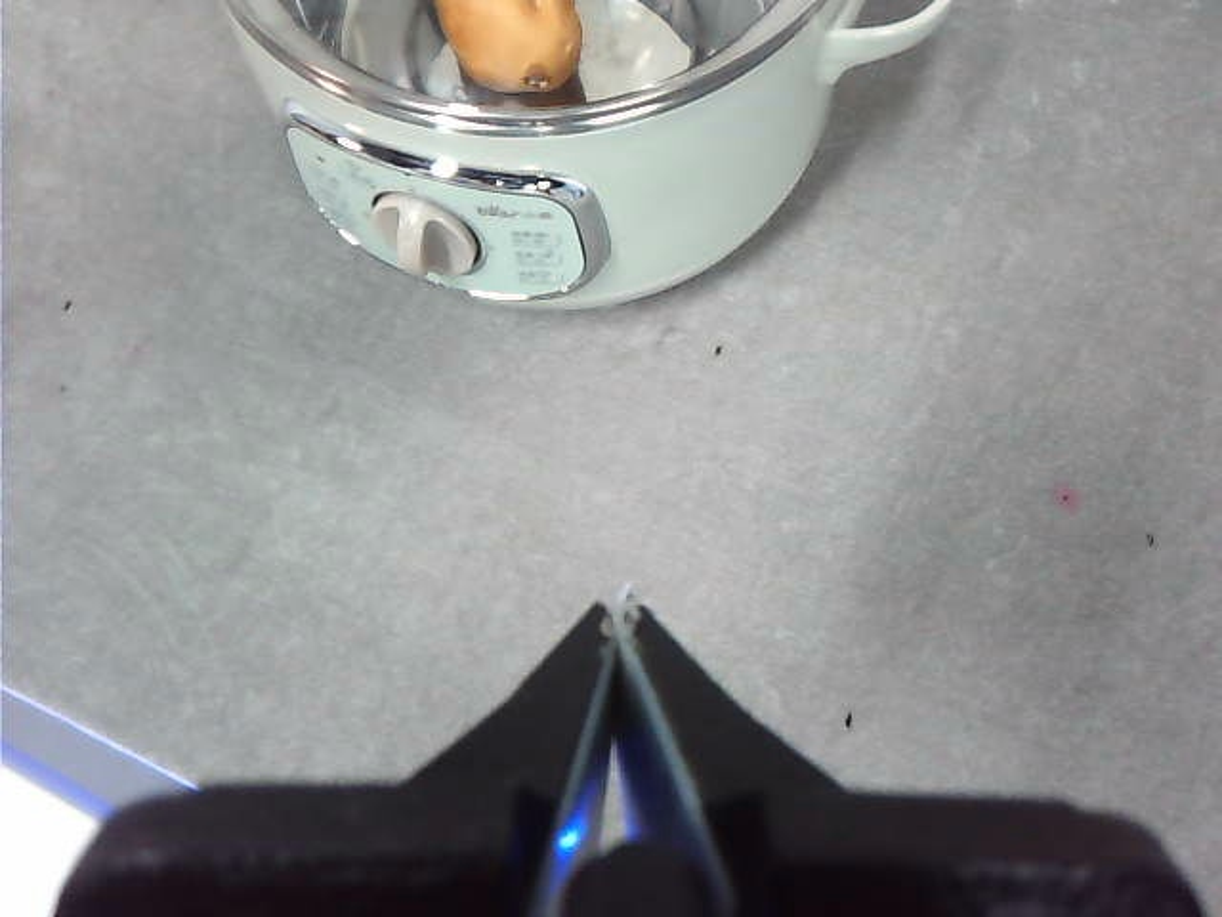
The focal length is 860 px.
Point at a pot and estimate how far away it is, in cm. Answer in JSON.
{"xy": [631, 191], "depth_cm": 30.0}
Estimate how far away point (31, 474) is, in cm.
37.8
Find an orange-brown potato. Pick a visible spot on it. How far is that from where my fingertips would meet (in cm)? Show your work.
Where the fingertips would meet: pixel (625, 621), depth ≈ 13.4 cm
Orange-brown potato: pixel (512, 37), depth ≈ 33.4 cm
Forward = object depth - fingertip depth = 33.4 - 13.4 = 20.0 cm
Right of the fingertips ≈ -4.4 cm
Down from the fingertips ≈ -18.8 cm
Total distance = √(forward² + right² + down²) = √(20.0² + (-4.4)² + (-18.8)²) = 27.8 cm
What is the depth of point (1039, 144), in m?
0.421
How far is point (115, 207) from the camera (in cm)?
42.1
